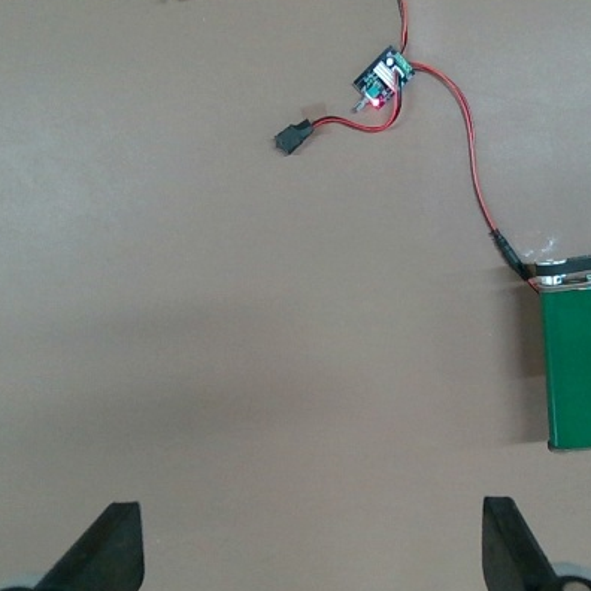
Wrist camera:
**Question:** Does the small circuit board @ column 388, row 72 stretch wider than 2.1 centimeters? Answer in JSON.
**Answer:** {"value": true}

**Question:** Need to know how long the small circuit board @ column 388, row 72 is before moving on. Report lengths in centimetres. Answer in JSON.
**Answer:** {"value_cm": 6.6}

